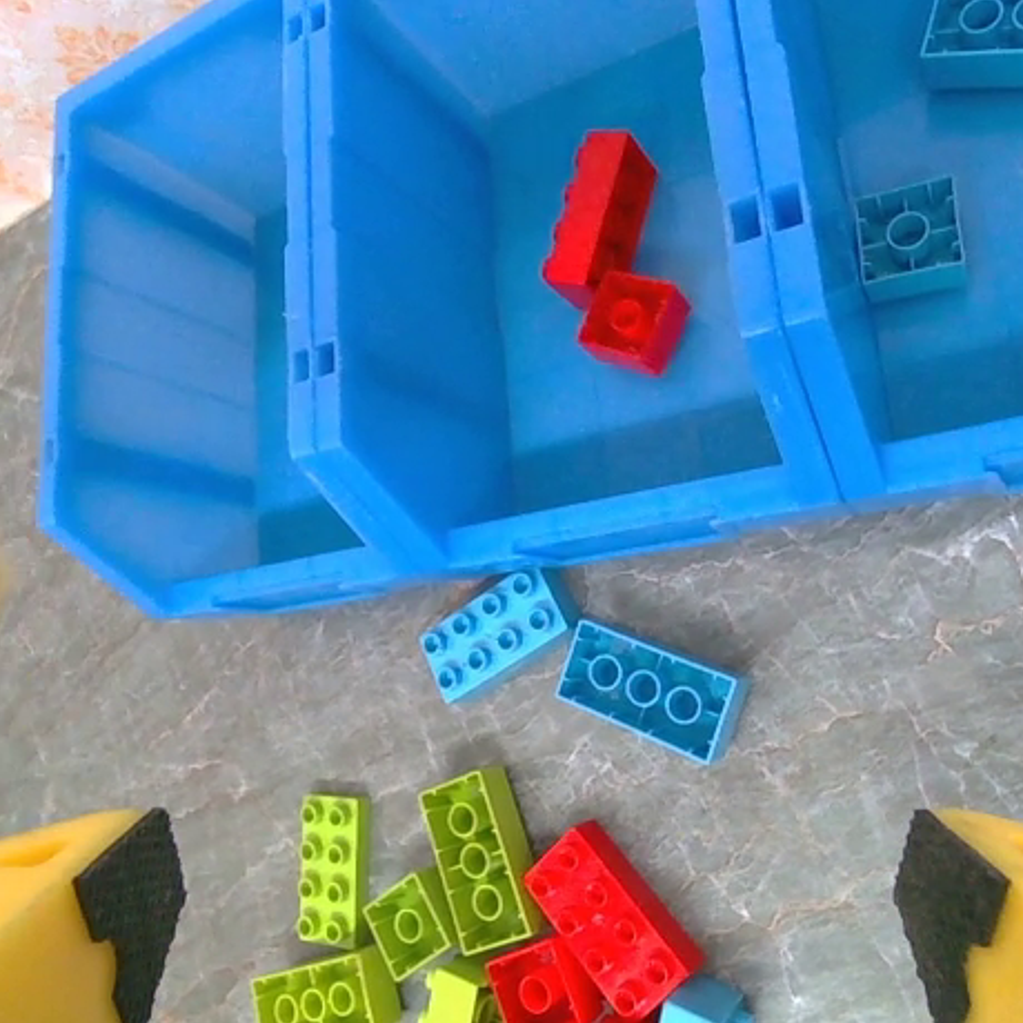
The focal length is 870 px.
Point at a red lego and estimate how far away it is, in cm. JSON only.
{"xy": [586, 886], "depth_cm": 31.5}
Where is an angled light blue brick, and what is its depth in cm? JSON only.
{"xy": [641, 686], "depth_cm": 32.2}
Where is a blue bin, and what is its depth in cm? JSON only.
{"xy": [459, 423], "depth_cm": 34.4}
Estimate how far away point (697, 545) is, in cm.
33.6
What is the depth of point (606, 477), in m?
0.35
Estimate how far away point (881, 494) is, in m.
0.25
